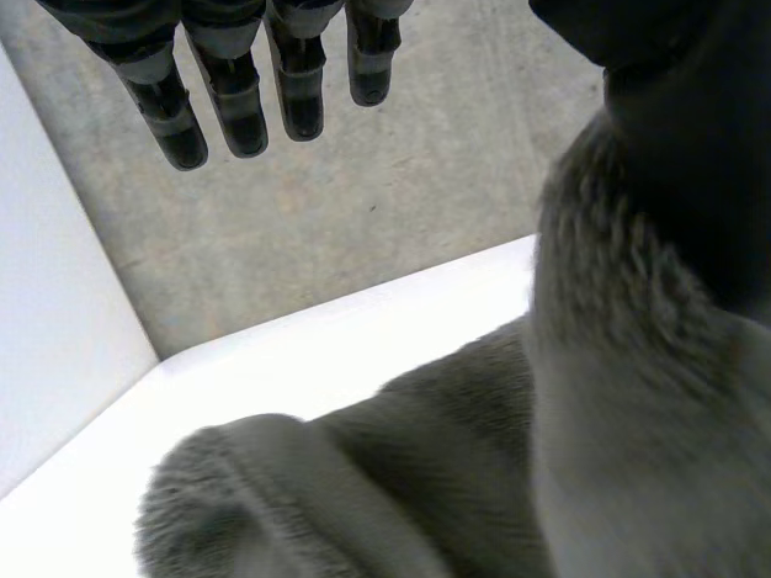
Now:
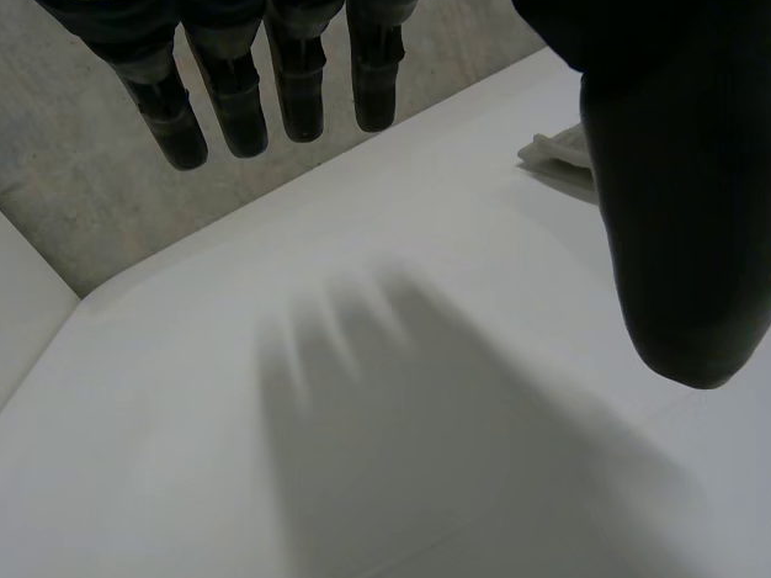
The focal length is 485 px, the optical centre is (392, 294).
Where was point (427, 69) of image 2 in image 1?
[498, 211]
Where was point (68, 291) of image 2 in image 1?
[151, 352]
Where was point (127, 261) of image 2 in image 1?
[204, 336]
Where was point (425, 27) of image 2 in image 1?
[501, 175]
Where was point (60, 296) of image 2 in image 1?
[142, 357]
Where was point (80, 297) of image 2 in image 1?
[160, 359]
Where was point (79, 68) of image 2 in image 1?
[202, 180]
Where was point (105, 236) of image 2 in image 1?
[191, 312]
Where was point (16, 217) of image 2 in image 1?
[130, 286]
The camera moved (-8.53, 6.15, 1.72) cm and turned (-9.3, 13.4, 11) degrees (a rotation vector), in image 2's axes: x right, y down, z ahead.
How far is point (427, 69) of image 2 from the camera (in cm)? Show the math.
Match in image 1: (498, 211)
Lens distortion: small
Corrected for the turn = (498, 211) rotated by (9.3, -13.4, -11) degrees = (360, 121)
Disparity in x = 360 - 427 = -67 px
Pixels from centre = 360 - 392 = -32 px
Depth = (focal length * move right - pixels from centre * move ahead) / disparity = (485 * (-8.53) - (-32) * 1.72) / (-67) = (-4137.05 - (-55.04)) / (-67) = -4082.01 / (-67) = 60.9 cm
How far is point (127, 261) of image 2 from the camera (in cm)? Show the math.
Match in image 1: (204, 336)
Lens distortion: small
Corrected for the turn = (204, 336) rotated by (9.3, -13.4, -11) degrees = (66, 309)
Disparity in x = 66 - 127 = -61 px
Pixels from centre = 66 - 392 = -326 px
Depth = (focal length * move right - pixels from centre * move ahead) / disparity = (485 * (-8.53) - (-326) * 1.72) / (-61) = (-4137.05 - (-560.72)) / (-61) = -3576.33 / (-61) = 58.6 cm
